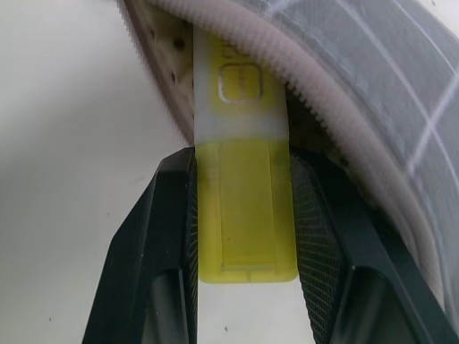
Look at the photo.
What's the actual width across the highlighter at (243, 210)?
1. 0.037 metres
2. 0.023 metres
2.
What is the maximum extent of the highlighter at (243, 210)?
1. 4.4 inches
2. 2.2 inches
2.
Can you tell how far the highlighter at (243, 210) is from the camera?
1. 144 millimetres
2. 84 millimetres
2.
